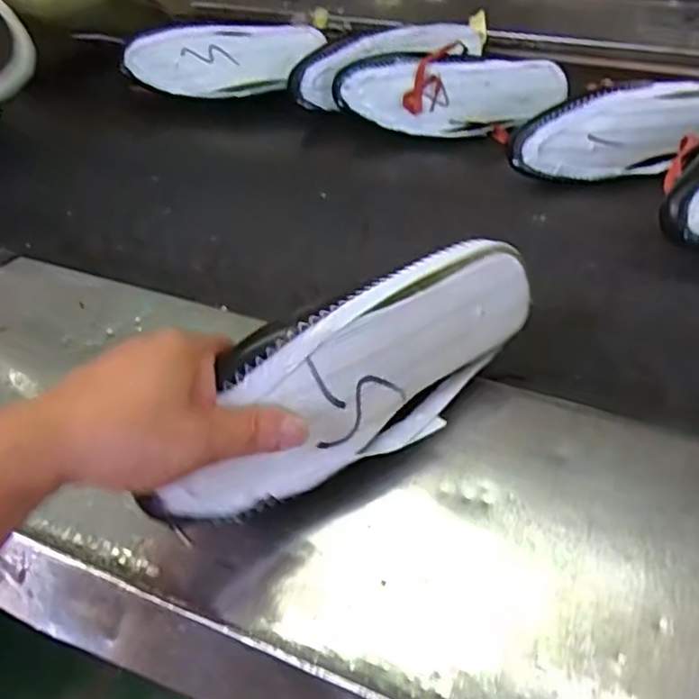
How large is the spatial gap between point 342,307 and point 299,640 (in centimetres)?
17.5

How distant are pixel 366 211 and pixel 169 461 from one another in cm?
46.5

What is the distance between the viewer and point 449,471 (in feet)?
1.335

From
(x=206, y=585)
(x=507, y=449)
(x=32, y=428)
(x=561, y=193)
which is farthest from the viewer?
(x=561, y=193)

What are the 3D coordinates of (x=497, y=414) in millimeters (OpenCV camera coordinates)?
(98, 43, 443)

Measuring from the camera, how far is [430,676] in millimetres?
328

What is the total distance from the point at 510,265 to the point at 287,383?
0.559 feet

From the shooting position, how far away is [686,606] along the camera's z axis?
34.4 centimetres

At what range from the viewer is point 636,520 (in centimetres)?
38.0

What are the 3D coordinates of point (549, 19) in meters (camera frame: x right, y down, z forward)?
(0.335, -0.552, 1.119)

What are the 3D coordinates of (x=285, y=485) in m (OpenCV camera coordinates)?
(-0.035, 0.075, 0.368)

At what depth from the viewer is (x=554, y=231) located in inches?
26.31

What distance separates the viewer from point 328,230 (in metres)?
0.690

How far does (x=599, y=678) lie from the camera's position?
0.325 m

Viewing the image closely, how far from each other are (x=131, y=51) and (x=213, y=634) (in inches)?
32.15

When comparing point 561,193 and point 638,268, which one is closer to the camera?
point 638,268

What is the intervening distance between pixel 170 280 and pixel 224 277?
0.049 m

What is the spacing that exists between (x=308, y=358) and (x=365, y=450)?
6.9cm

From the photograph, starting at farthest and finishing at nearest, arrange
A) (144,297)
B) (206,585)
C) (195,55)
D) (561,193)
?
1. (195,55)
2. (561,193)
3. (144,297)
4. (206,585)

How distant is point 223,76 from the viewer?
901 mm

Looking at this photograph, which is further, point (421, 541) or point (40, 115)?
point (40, 115)

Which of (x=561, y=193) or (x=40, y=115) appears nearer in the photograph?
(x=561, y=193)

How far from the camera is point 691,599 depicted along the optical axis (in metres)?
0.345
